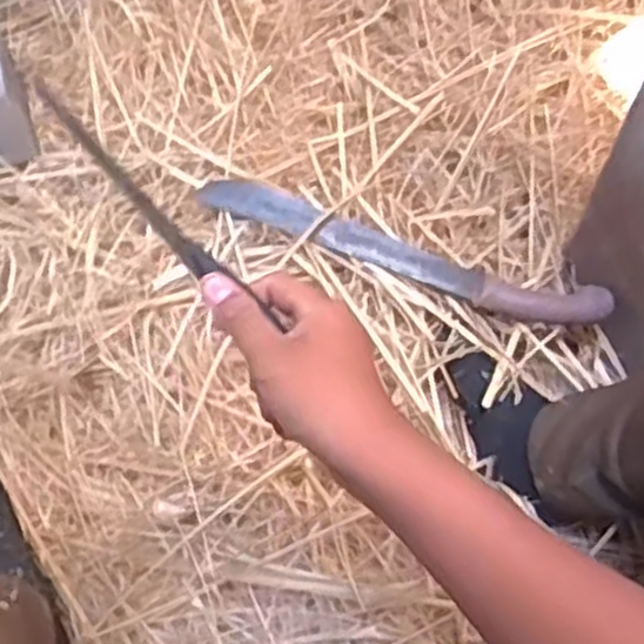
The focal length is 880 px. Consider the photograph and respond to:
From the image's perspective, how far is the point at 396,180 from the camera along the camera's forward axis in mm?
916

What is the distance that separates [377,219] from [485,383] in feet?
0.641

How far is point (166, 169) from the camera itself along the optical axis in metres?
0.876

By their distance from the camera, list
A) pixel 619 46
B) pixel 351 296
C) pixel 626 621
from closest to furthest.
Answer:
pixel 626 621, pixel 351 296, pixel 619 46

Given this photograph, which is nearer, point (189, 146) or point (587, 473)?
point (587, 473)

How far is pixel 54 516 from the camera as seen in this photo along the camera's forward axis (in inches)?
31.77

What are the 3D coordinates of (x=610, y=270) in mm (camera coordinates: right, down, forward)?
(281, -50, 846)

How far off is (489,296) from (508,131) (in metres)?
0.213

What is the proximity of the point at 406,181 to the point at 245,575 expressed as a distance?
1.416 ft

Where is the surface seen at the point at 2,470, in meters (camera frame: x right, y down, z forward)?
(-0.298, 0.139, 0.830)

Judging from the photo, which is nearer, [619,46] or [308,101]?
[308,101]

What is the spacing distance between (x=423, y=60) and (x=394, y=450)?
623 millimetres

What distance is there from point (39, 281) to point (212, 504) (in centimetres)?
29.3

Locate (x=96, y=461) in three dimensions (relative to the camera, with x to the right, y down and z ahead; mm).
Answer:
(-214, 133, 844)

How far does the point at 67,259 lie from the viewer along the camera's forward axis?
86.3 centimetres

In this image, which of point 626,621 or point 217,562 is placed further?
point 217,562

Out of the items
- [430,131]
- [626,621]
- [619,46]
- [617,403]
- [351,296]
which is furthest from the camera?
[619,46]

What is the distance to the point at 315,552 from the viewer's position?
760 millimetres

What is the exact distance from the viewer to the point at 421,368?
2.707 feet

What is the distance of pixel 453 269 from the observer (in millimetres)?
847

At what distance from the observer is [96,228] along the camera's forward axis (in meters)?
0.852

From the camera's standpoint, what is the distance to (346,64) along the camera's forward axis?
927 mm

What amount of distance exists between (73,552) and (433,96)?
0.574m
